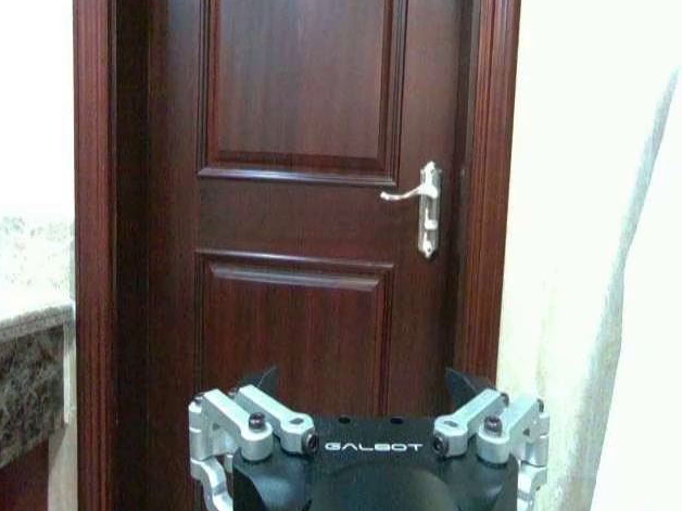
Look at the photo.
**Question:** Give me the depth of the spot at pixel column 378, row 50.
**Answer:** 71.6 cm

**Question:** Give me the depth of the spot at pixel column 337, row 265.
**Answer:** 74.3 cm

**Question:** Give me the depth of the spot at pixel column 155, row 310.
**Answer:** 78.2 cm

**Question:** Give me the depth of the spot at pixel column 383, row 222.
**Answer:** 72.9 cm

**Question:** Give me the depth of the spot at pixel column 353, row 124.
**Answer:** 72.9 cm

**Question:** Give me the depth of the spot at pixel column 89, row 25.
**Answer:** 66.2 cm

